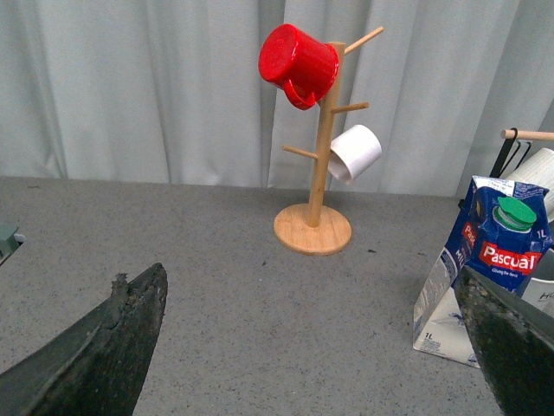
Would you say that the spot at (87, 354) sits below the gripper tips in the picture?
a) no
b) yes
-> b) yes
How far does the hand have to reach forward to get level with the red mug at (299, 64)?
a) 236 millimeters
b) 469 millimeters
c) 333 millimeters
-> c) 333 millimeters
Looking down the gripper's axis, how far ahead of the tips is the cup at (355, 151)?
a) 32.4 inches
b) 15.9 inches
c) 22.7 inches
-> b) 15.9 inches
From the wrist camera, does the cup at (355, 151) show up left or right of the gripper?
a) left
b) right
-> b) right
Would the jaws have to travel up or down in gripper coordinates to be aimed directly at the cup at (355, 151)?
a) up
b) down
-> b) down
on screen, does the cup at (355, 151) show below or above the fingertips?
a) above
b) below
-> a) above
